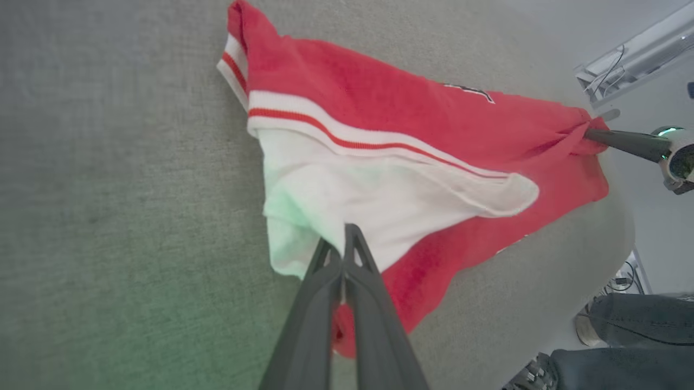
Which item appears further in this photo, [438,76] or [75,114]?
[438,76]

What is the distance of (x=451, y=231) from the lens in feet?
0.610

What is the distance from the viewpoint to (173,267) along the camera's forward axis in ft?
0.377

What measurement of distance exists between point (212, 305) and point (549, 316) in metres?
0.269

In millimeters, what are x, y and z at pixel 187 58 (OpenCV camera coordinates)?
(-92, -74, 150)

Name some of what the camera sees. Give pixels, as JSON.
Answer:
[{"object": "white cloth", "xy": [379, 201]}]

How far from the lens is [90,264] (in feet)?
0.339

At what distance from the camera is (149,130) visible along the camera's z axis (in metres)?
0.129

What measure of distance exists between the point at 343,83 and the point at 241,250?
0.114 m

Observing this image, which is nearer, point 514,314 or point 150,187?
point 150,187

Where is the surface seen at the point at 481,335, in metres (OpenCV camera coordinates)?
(0.095, 0.106, 0.184)

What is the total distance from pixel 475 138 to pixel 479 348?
0.160 meters

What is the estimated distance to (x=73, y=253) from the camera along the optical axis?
10.2 centimetres

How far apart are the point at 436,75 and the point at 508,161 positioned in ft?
0.342

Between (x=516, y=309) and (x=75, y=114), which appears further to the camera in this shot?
(x=516, y=309)

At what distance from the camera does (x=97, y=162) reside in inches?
4.56

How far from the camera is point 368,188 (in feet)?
0.505

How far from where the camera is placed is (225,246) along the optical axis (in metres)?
0.126
